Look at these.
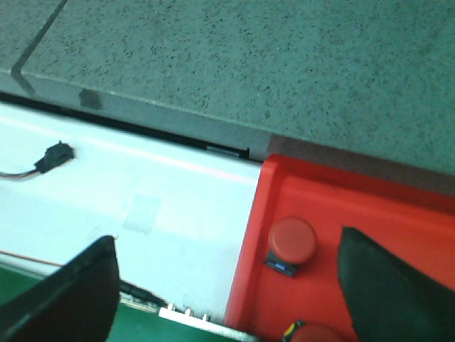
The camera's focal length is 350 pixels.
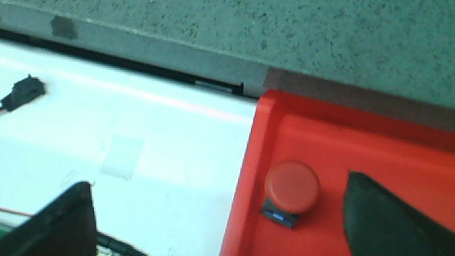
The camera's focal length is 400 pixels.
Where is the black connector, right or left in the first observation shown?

Left.

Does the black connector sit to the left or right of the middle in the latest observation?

Left.

